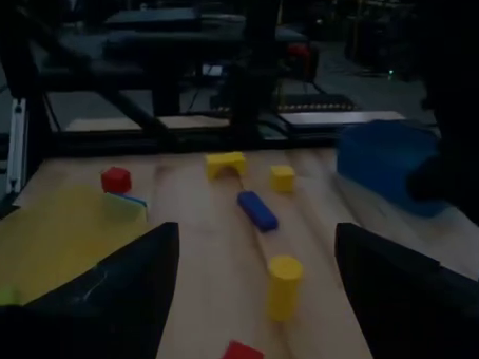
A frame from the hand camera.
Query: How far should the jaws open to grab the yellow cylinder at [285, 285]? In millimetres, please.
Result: I'd put it at 27 mm.
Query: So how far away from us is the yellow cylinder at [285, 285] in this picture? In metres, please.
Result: Roughly 0.299 m from the viewpoint.
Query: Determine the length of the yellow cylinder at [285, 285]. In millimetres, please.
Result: around 64 mm
